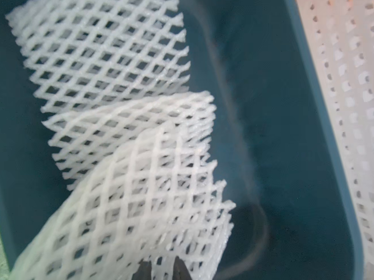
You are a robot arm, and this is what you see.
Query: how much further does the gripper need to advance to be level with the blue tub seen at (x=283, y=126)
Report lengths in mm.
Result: Approximately 49 mm.
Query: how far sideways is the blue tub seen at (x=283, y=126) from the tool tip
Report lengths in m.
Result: Close to 0.072 m to the right.
